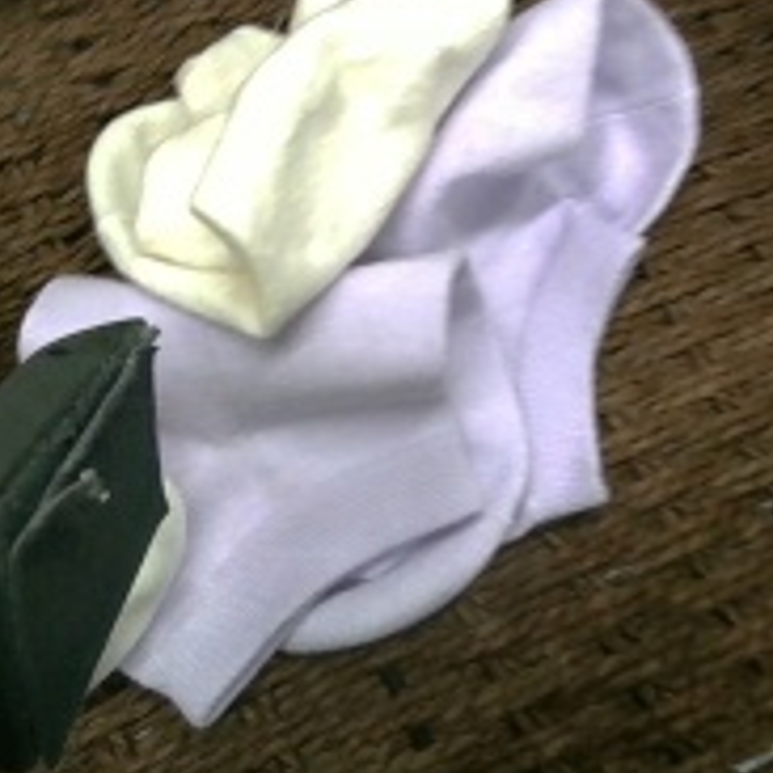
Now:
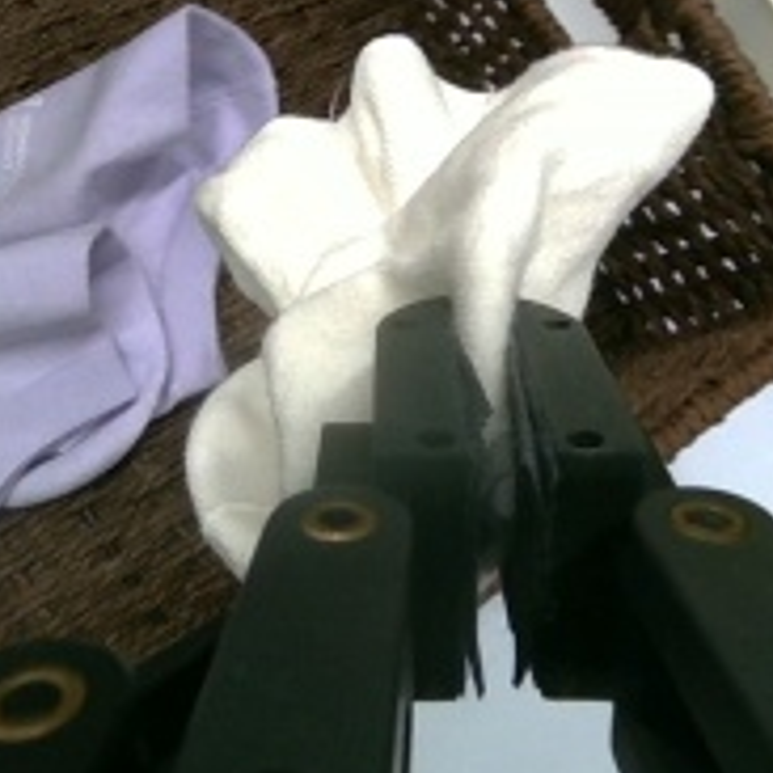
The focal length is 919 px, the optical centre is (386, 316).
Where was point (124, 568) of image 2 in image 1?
[438, 767]
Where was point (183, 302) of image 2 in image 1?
[550, 381]
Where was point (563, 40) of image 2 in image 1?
out of view
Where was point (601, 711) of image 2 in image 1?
out of view
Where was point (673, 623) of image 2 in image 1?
on the gripper
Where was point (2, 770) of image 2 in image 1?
on the gripper
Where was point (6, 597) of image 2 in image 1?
out of view
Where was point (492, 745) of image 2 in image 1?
out of view
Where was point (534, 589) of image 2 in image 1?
on the gripper
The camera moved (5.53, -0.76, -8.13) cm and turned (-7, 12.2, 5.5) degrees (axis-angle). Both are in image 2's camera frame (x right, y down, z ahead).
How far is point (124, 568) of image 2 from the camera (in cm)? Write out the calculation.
In image 1: (438, 767)
Lens distortion: small
With the camera's turn undone = (438, 767) rotated by (7, -12.2, -5.5) degrees = (280, 639)
Disparity in x = 280 - 124 = 156 px
Pixels from centre = 280 - 386 = -106 px
Depth = (focal length · move right - pixels from centre · move ahead) / disparity = (919 · 5.53 - (-106) · (-8.13)) / 156 = (5082.07 - 861.78) / 156 = 4220.29 / 156 = 27.1 cm
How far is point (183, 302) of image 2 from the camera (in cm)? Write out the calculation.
In image 1: (550, 381)
Lens distortion: small
With the camera's turn undone = (550, 381) rotated by (7, -12.2, -5.5) degrees = (353, 262)
Disparity in x = 353 - 183 = 170 px
Pixels from centre = 353 - 386 = -33 px
Depth = (focal length · move right - pixels from centre · move ahead) / disparity = (919 · 5.53 - (-33) · (-8.13)) / 170 = (5082.07 - 268.29) / 170 = 4813.78 / 170 = 28.3 cm
